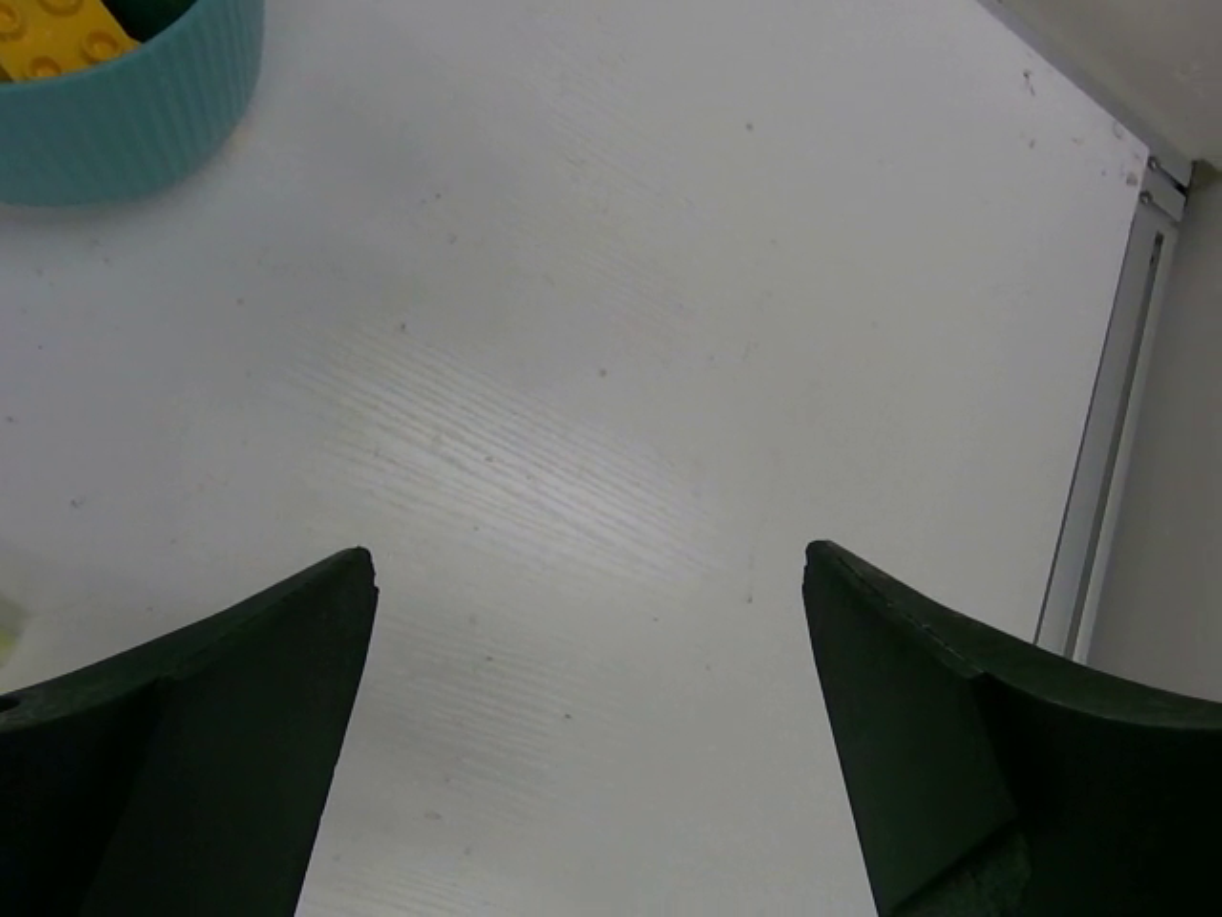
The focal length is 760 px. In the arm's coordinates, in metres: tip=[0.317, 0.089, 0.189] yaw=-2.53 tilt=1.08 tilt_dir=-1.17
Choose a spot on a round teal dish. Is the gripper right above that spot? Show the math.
Round teal dish: at (111, 132)
Spot straight below the gripper: (452, 576)
Offset right in the image ≈ -0.112 m
Offset up in the image ≈ 0.124 m
Image right, in the arm's axes = (cos(yaw), sin(yaw)) = (cos(-2.53), sin(-2.53)) = (-0.819, -0.574)
Image up, in the arm's axes = (-sin(yaw), cos(yaw)) = (0.574, -0.819)
Move = offset right * image right + offset up * image up = -0.112 * (-0.819, -0.574) + 0.124 * (0.574, -0.819) = (0.163, -0.037) m
New position = tip + move = (0.317, 0.089) + (0.163, -0.037) = (0.480, 0.052) m
Length of the move = sqrt(0.163^2 + (-0.037)^2) = 0.167 m
Lined up (within 0.02 m)? 0.167 >= 0.02, so no
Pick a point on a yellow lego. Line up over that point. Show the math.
Yellow lego: at (48, 37)
Spot straight below the gripper: (452, 576)
Offset right in the image ≈ -0.124 m
Offset up in the image ≈ 0.140 m
Image right, in the arm's axes = (cos(yaw), sin(yaw)) = (cos(-2.53), sin(-2.53)) = (-0.819, -0.574)
Image up, in the arm's axes = (-sin(yaw), cos(yaw)) = (0.574, -0.819)
Move = offset right * image right + offset up * image up = -0.124 * (-0.819, -0.574) + 0.140 * (0.574, -0.819) = (0.182, -0.043) m
New position = tip + move = (0.317, 0.089) + (0.182, -0.043) = (0.499, 0.046) m
Length of the move = sqrt(0.182^2 + (-0.043)^2) = 0.187 m
Lined up before the move (within 0.02 m)? 0.187 >= 0.02, so no
